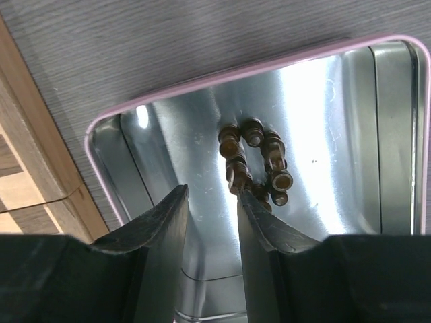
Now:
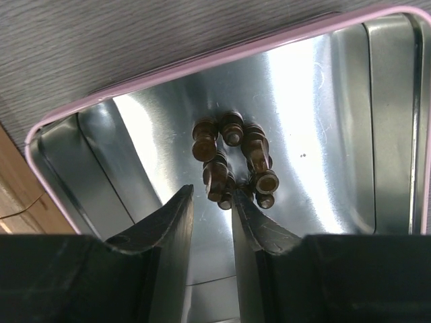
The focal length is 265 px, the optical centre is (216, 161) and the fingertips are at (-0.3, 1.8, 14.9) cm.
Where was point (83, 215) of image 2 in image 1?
[122, 204]
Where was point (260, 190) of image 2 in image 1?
[276, 187]
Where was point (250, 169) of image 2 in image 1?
[267, 169]
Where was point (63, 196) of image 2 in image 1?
[108, 185]
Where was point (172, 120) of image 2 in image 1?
[201, 124]
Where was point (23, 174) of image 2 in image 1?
[67, 166]
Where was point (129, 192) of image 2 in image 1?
[157, 186]
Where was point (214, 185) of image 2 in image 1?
[237, 180]
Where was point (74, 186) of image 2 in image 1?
[115, 177]
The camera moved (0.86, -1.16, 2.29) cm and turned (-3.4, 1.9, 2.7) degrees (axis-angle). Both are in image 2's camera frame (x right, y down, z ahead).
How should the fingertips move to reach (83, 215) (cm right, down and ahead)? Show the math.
In image 1: (122, 204)
Lens distortion: small
Without the rotation = (122, 204) rotated by (3.4, -1.9, -2.7) degrees = (115, 193)
Parallax in x = 115 − 83 = 32 px
Pixels from centre = 115 − 216 = -101 px
Depth = (focal length × move right − pixels from centre × move ahead) / parallax = (265 × 0.86 − (-101) × 2.29) / 32 = (227.9 − (-231.29)) / 32 = 459.19 / 32 = 14.3 cm
Right of the camera = (x − centre x) × depth / focal length = (83 − 216) × 14.3 / 265 = -7.2 cm
Down from the camera = (y − centre y) × depth / focal length = (215 − 161) × 14.3 / 265 = 2.9 cm
From the fingertips = (right, down, depth) − fingertips = (-7.2, 2.9, 14.3) − (-0.3, 1.8, 14.9) = (-6.9, 1.1, -0.6) cm
Would the fingertips close on that exact spot? no
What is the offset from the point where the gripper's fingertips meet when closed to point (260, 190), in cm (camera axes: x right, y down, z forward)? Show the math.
In image 1: (276, 187)
Lens distortion: small
Without the rotation = (276, 187) rotated by (3.4, -1.9, -2.7) degrees = (267, 168)
Parallax in y = 168 − 190 = -22 px
Pixels from centre = 168 − 161 = 7 px
Depth = (focal length × move down − pixels from centre × move ahead) / parallax = (265 × (-1.16) − 7 × 2.29) / (-22) = (-307.4 − 16.03) / (-22) = -323.43 / (-22) = 14.7 cm
Right of the camera = (x − centre x) × depth / focal length = (260 − 216) × 14.7 / 265 = 2.4 cm
Down from the camera = (y − centre y) × depth / focal length = (190 − 161) × 14.7 / 265 = 1.6 cm
From the fingertips = (right, down, depth) − fingertips = (2.4, 1.6, 14.7) − (-0.3, 1.8, 14.9) = (2.7, -0.2, -0.2) cm
Would the fingertips close on that exact spot? maybe
